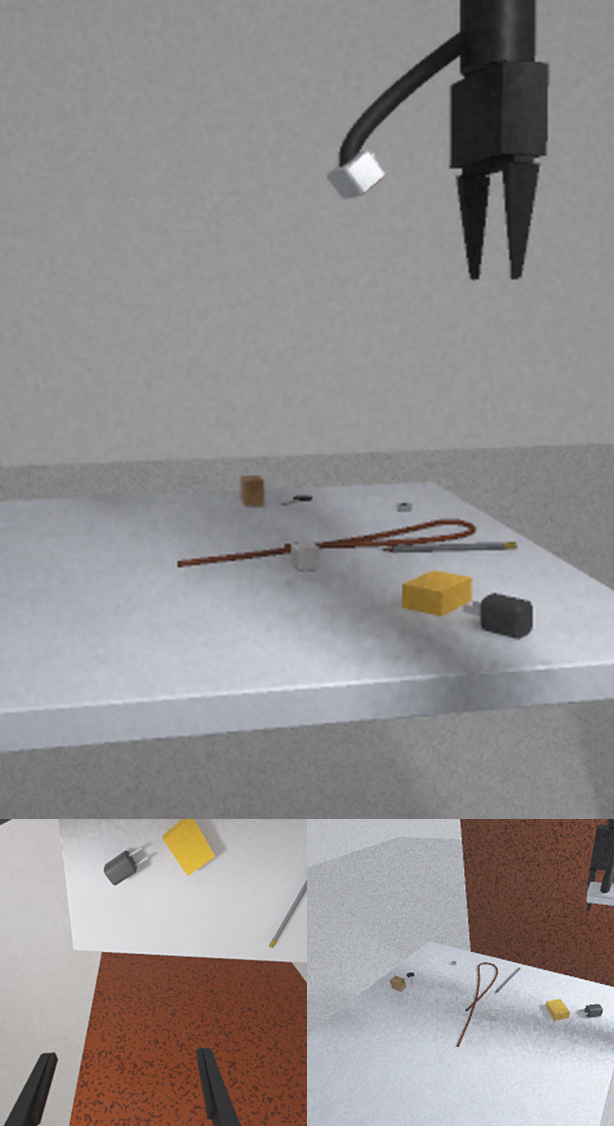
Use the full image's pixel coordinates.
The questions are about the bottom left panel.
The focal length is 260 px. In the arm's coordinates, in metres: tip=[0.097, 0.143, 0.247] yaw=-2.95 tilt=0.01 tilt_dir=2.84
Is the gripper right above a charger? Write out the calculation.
Charger: pixel (122, 867)
Going straight down, the gripper lands at: (134, 860)
Offset right in the image ≈ -0.013 m
Offset up in the image ≈ 0.000 m
Image right, in the arm's axes = (cos(yaw), sin(yaw)) = (cos(-2.95), sin(-2.95)) = (-0.982, -0.190)
Image up, in the arm's axes = (-sin(yaw), cos(yaw)) = (0.190, -0.982)
Move = offset right × image right + offset up × image up = -0.013 × (-0.982, -0.190) + 0.000 × (0.190, -0.982) = (0.013, 0.002) m
Goal = tip + move = (0.097, 0.143) + (0.013, 0.002) = (0.110, 0.145) m
Length of the move = √(0.013² + 0.002²) = 0.013 m
Lined up (within 0.02 m)? 0.013 < 0.02, so yes
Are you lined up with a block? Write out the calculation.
Block: pixel (188, 846)
Going straight down, the gripper lands at: (134, 860)
Offset right in the image ≈ 0.063 m
Offset up in the image ≈ 0.019 m
Image right, in the arm's axes = (cos(yaw), sin(yaw)) = (cos(-2.95), sin(-2.95)) = (-0.982, -0.190)
Image up, in the arm's axes = (-sin(yaw), cos(yaw)) = (0.190, -0.982)
Move = offset right × image right + offset up × image up = 0.063 × (-0.982, -0.190) + 0.019 × (0.190, -0.982) = (-0.058, -0.031) m
Goal = tip + move = (0.097, 0.143) + (-0.058, -0.031) = (0.039, 0.112) m
Length of the move = √((-0.058)² + (-0.031)²) = 0.066 m
Lined up (within 0.02 m)? 0.066 ≥ 0.02, so no
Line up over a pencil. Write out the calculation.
Pencil: pixel (297, 900)
Going straight down, the gripper lands at: (134, 860)
Offset right in the image ≈ 0.221 m
Offset up in the image ≈ -0.058 m
Image right, in the arm's axes = (cos(yaw), sin(yaw)) = (cos(-2.95), sin(-2.95)) = (-0.982, -0.190)
Image up, in the arm's axes = (-sin(yaw), cos(yaw)) = (0.190, -0.982)
Move = offset right × image right + offset up × image up = 0.221 × (-0.982, -0.190) + (-0.058) × (0.190, -0.982) = (-0.228, 0.015) m
Goal = tip + move = (0.097, 0.143) + (-0.228, 0.015) = (-0.131, 0.158) m
Length of the move = √((-0.228)² + 0.015²) = 0.228 m
Lined up before moving (within 0.02 m)? 0.228 ≥ 0.02, so no
